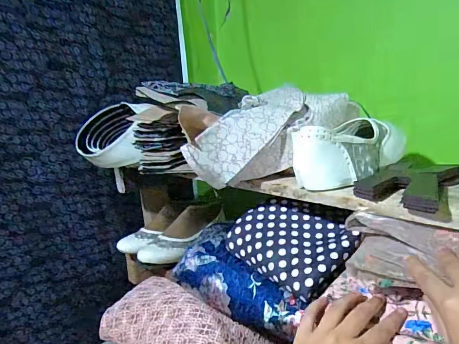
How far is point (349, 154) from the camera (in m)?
0.475
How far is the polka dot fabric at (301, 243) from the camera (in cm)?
50.8
